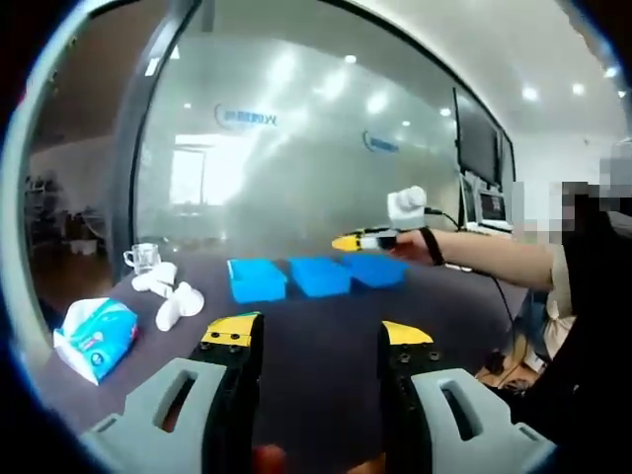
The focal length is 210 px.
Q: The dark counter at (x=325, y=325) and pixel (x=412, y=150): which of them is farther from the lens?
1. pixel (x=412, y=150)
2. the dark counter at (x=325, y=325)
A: 1.
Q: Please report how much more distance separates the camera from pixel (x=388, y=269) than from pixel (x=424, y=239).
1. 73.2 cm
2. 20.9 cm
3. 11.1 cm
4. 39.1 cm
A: 2.
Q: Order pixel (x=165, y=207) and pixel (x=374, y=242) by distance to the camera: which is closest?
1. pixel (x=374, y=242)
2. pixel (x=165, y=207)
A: 1.
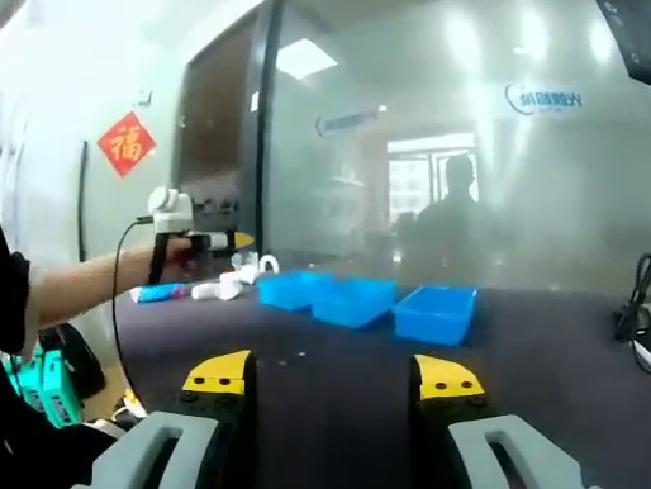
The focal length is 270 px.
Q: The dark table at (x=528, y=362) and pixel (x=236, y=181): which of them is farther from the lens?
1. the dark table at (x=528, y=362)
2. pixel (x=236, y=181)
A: 2.
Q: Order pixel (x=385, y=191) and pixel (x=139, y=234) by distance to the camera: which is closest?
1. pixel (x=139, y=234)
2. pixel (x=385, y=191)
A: 2.
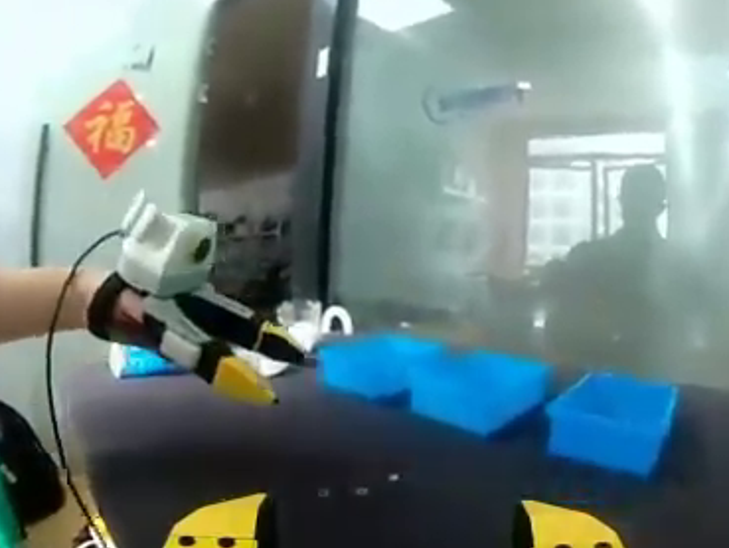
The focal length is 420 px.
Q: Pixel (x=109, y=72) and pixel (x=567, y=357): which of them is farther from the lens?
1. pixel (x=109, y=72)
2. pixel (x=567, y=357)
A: 1.
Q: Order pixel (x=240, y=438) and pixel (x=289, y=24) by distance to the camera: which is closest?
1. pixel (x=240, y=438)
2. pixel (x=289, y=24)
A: 1.
